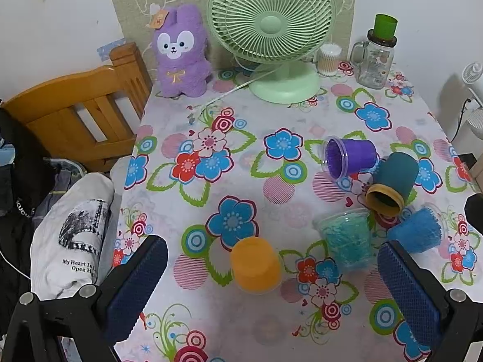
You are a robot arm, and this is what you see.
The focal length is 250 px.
A grasp on the purple cup at [345, 157] requires a jaw opening of about 6.3 cm.
The camera sees the green desk fan at a depth of 34.3 cm.
The straight-line distance between the cotton-swab jar at [329, 53] and the orange cup at [255, 261] is 51.1 cm.
Between the purple cup at [345, 157] and the green desk fan at [271, 8], the distance is 26.3 cm.
